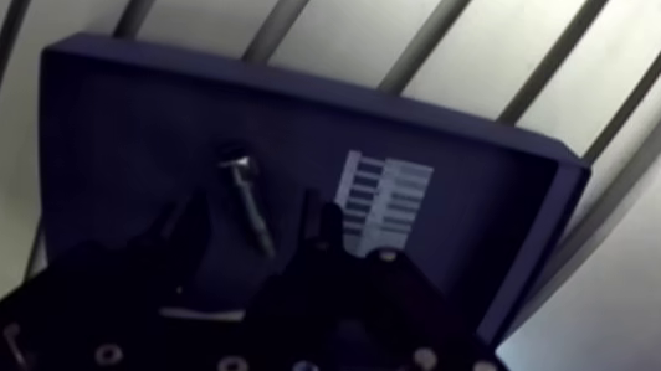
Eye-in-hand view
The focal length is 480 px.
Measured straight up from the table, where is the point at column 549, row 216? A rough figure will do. 3 centimeters.
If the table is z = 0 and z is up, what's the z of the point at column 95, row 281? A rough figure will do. 8 centimeters.
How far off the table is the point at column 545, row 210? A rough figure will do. 3 centimeters.
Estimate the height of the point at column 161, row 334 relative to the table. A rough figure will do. 11 centimeters.
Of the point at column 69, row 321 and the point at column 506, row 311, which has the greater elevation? The point at column 69, row 321.
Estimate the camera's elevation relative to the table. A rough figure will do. 18 centimeters.
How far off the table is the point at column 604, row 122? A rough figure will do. 0 centimeters.
